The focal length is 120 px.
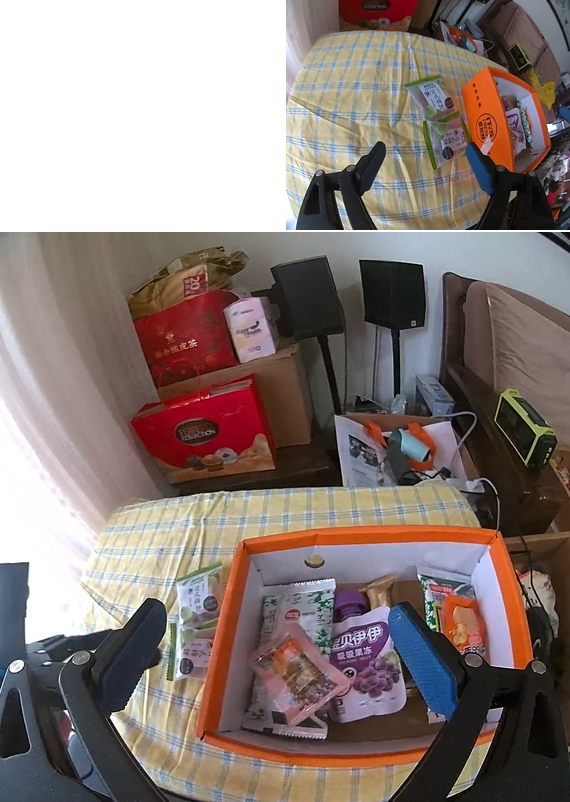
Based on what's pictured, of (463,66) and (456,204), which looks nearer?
(456,204)

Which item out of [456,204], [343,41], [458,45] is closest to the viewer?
[456,204]

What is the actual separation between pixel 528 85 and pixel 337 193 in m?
0.450

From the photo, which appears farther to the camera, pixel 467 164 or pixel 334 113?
pixel 467 164

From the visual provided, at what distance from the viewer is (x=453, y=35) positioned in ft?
1.889

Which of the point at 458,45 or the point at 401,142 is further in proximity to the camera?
the point at 458,45

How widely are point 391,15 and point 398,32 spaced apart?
269 mm

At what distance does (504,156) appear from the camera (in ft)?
0.416

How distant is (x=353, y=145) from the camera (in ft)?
0.426

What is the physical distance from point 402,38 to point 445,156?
237 millimetres

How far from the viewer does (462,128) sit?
0.619 feet

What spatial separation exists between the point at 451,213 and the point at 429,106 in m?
0.169

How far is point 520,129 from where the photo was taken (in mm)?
218

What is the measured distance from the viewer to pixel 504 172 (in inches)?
2.58

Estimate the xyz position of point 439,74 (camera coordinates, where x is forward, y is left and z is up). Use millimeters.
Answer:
(208, -21, 72)

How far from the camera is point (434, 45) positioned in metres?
0.244

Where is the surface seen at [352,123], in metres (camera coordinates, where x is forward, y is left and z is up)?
(0.140, 0.100, -0.012)

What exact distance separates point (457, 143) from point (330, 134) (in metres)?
0.179

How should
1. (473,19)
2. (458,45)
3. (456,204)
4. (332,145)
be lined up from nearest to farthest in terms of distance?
(332,145), (456,204), (458,45), (473,19)

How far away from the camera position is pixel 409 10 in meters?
0.348

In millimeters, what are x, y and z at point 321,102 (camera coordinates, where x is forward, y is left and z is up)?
(129, 158, 17)

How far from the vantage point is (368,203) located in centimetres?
11.1

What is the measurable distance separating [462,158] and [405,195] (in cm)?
10.2
